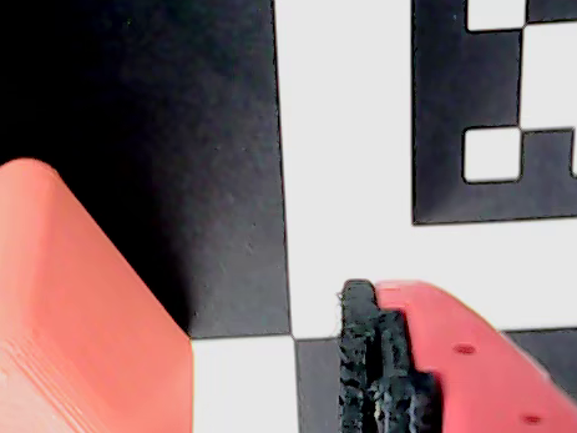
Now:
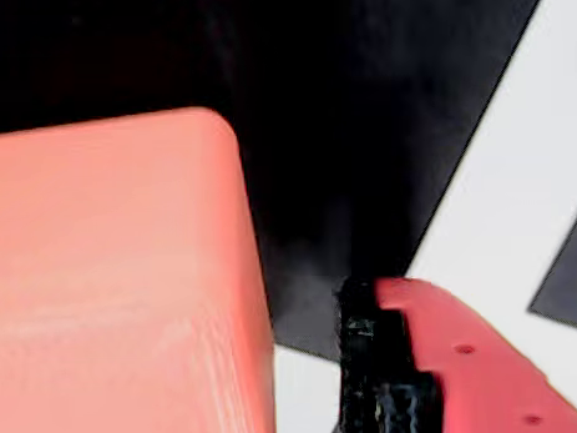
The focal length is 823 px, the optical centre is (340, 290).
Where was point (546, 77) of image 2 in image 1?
[324, 22]
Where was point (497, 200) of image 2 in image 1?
[341, 152]
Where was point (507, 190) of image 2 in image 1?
[345, 139]
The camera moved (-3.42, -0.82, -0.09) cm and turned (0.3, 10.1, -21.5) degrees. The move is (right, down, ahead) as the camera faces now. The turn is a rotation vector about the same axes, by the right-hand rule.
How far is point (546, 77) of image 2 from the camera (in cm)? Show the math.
Same point in image 1: (324, 22)
Lens distortion: small
With the camera's turn undone = (324, 22) rotated by (-0.3, -10.1, 21.5) degrees = (281, 10)
Disparity in x = 281 - 546 = -265 px
Pixels from centre = 281 - 340 = -59 px
Depth = (focal length * move right - pixels from centre * move ahead) / disparity = (823 * (-3.42) - (-59) * (-0.09)) / (-265) = (-2814.66 - 5.31) / (-265) = -2819.97 / (-265) = 10.6 cm
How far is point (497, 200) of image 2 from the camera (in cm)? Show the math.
Same point in image 1: (341, 152)
Lens distortion: small
With the camera's turn undone = (341, 152) rotated by (-0.3, -10.1, 21.5) degrees = (249, 138)
Disparity in x = 249 - 497 = -248 px
Pixels from centre = 249 - 340 = -91 px
Depth = (focal length * move right - pixels from centre * move ahead) / disparity = (823 * (-3.42) - (-91) * (-0.09)) / (-248) = (-2814.66 - 8.19) / (-248) = -2822.85 / (-248) = 11.4 cm
